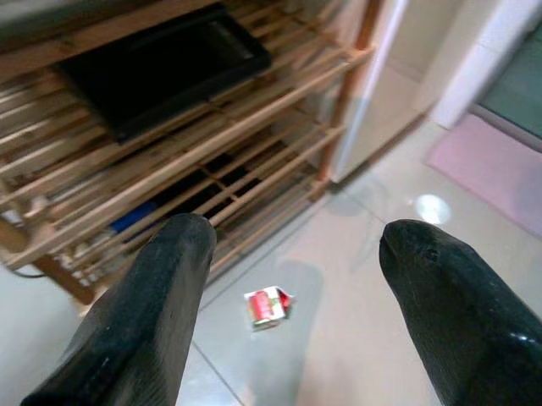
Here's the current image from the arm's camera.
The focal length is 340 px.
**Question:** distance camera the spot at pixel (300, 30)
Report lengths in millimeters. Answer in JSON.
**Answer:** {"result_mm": 589}

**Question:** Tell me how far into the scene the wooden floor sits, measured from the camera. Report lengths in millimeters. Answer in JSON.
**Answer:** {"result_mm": null}

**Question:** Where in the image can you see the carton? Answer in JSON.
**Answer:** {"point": [266, 307]}

